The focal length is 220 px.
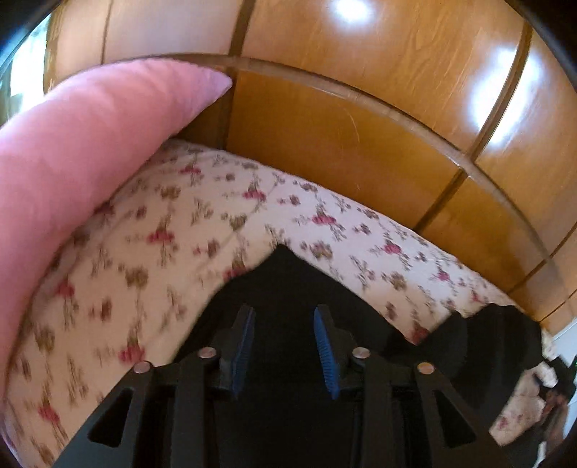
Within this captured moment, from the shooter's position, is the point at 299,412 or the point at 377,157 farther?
the point at 377,157

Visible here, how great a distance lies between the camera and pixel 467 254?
32.2cm

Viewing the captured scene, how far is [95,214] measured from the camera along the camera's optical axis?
0.168 metres

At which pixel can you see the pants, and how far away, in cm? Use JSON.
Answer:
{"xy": [289, 288], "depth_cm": 18.0}

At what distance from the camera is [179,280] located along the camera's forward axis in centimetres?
15.9

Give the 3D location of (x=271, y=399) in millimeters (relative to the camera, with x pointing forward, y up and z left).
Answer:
(122, -99, 9)

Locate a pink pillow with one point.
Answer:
(90, 126)

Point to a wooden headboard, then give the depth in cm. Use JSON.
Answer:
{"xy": [325, 137], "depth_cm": 27.1}

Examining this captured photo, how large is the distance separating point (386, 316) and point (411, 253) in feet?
0.384

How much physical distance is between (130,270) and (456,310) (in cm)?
36.8

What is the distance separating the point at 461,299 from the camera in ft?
0.777

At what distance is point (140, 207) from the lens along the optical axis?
191 mm

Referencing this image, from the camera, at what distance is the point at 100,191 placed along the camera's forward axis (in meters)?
0.139

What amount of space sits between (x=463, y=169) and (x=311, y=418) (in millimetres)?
355

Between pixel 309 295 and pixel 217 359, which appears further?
pixel 309 295

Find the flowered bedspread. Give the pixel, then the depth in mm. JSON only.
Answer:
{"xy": [162, 230], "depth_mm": 183}

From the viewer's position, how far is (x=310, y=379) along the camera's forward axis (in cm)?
13.5

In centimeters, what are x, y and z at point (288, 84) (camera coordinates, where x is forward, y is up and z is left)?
(22.7, 21.3, -0.5)

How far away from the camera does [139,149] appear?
6.41 inches

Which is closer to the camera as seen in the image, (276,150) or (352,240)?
(352,240)

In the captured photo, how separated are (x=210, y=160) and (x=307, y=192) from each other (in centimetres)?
13.8
